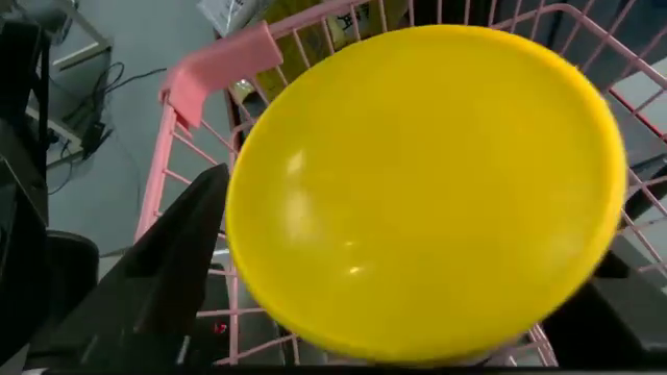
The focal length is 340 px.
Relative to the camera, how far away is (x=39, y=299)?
35.8cm

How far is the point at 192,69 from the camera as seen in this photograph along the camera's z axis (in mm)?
228

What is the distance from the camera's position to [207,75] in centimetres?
23.4

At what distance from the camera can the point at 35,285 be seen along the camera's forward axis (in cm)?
35.5

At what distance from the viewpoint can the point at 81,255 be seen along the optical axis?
43.1cm

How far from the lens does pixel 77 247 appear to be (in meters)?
0.43
